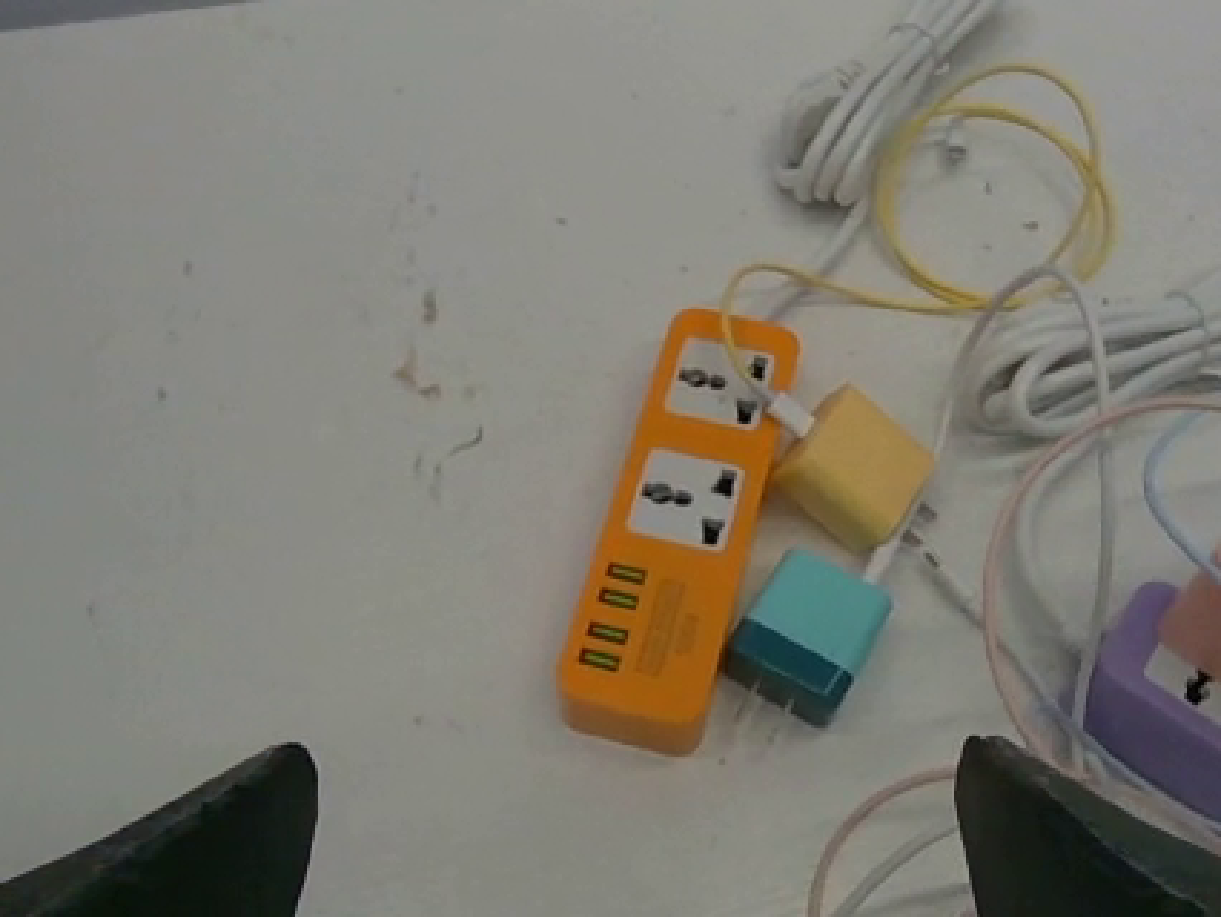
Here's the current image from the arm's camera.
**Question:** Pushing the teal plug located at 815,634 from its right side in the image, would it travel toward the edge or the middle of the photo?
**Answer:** the middle

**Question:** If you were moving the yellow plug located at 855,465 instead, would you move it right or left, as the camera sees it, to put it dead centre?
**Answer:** left

